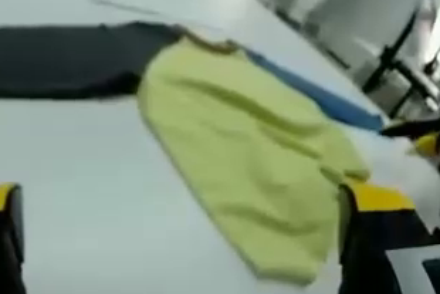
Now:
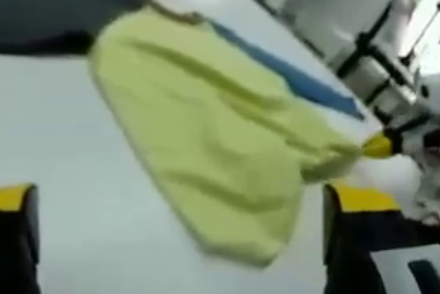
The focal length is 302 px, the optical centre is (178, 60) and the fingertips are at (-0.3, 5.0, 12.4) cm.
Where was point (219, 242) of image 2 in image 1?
[268, 267]
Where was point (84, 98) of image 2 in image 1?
[137, 141]
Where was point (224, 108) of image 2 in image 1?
[265, 139]
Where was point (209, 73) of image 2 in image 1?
[248, 104]
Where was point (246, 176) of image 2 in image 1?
[288, 204]
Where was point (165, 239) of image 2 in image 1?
[214, 264]
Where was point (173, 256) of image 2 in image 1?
[221, 279]
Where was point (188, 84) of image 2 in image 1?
[230, 118]
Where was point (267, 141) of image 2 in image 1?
[304, 167]
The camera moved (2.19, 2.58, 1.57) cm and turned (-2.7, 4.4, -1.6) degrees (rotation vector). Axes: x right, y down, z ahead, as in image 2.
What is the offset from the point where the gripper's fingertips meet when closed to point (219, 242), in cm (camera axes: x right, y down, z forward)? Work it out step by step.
Same point in image 1: (268, 267)
Lens distortion: too large to triangulate
Estimated depth ≈ 18.3 cm
Right of the camera ≈ 2.9 cm
Down from the camera ≈ 12.8 cm
From the fingertips = (right, down, depth) - fingertips = (2.9, 12.8, 18.3) - (-0.3, 5.0, 12.4) = (3.2, 7.8, 5.9) cm
Is that point where the fingertips would close? no
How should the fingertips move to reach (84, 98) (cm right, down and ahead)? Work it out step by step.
Same point in image 1: (137, 141)
Lens distortion: too large to triangulate
Estimated depth ≈ 24.2 cm
Right of the camera ≈ -7.8 cm
Down from the camera ≈ 3.2 cm
From the fingertips = (right, down, depth) - fingertips = (-7.8, 3.2, 24.2) - (-0.3, 5.0, 12.4) = (-7.5, -1.8, 11.8) cm
Is that point where the fingertips would close? no
